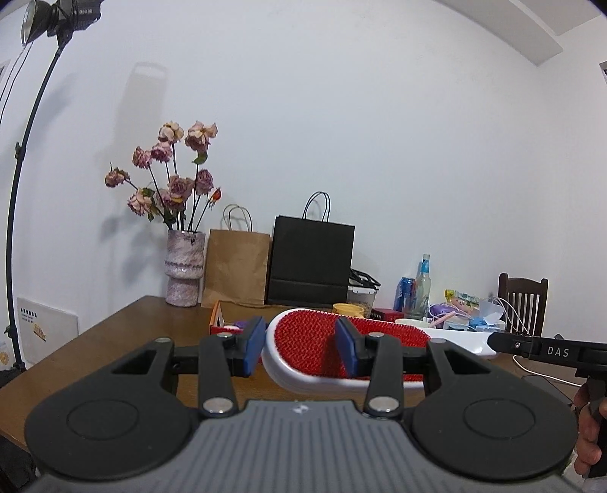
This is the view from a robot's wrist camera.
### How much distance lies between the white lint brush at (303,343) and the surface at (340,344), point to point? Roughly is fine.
1 in

